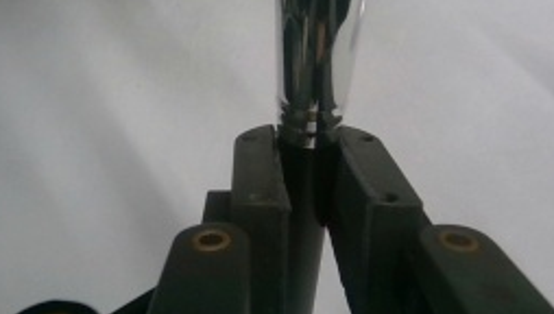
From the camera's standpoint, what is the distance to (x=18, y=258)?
0.604 ft

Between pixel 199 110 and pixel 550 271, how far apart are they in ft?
0.517

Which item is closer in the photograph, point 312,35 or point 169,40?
point 312,35

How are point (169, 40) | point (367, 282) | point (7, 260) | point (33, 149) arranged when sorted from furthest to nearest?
point (169, 40)
point (33, 149)
point (7, 260)
point (367, 282)

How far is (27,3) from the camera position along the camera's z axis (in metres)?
0.243

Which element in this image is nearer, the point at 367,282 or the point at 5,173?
the point at 367,282

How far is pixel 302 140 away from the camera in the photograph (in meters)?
0.094

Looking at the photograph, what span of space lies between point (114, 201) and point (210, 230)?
133mm

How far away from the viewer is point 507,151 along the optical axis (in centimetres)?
20.9

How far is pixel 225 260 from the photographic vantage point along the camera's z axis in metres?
0.068

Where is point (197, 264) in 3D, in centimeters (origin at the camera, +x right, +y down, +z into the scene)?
(-1.1, 1.5, 6.7)

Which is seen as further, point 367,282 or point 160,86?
point 160,86

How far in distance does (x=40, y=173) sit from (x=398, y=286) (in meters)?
0.173

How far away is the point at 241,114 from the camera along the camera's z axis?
215 mm

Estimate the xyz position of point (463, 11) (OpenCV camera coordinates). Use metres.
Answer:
(0.095, -0.074, 0.244)

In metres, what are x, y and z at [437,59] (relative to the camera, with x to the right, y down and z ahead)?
(0.077, -0.047, 0.230)

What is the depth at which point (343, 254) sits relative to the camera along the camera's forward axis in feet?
0.295

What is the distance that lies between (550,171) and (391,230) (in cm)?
16.1

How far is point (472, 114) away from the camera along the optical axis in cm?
21.7

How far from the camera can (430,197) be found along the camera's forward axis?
0.198 m

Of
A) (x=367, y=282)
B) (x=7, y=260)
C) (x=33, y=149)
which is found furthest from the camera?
(x=33, y=149)

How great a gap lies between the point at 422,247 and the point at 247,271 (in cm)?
2.7

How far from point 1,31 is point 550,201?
0.268 metres
